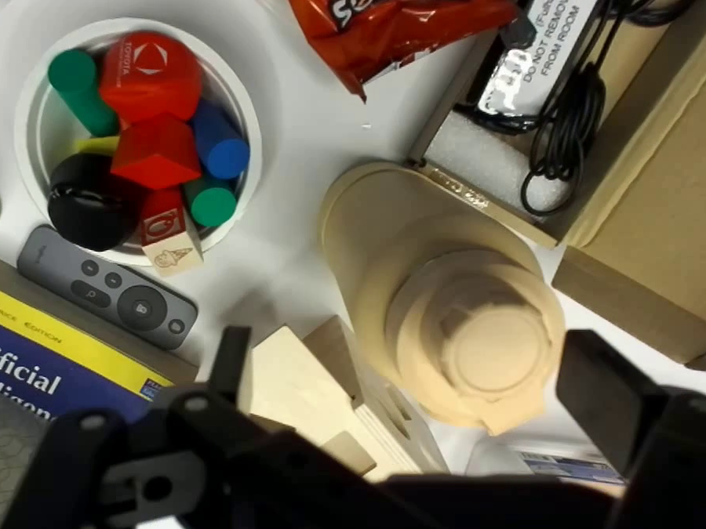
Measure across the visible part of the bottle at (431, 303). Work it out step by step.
Physical size ≈ 8.8 cm
Edges: (376, 371), (499, 222)
Apparent size = √((499 − 376)² + (371 − 222)²) = 193 px
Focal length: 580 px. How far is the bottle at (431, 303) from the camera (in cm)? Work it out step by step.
Depth = focal length × physical size / apparent size = 580 × 8.8 / 193 = 26.4 cm
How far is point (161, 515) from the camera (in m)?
0.12
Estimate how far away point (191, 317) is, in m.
0.47
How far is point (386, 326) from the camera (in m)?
0.25
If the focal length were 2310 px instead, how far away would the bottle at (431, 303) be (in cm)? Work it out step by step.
Depth = focal length × physical size / apparent size = 2310 × 8.8 / 193 = 105.3 cm
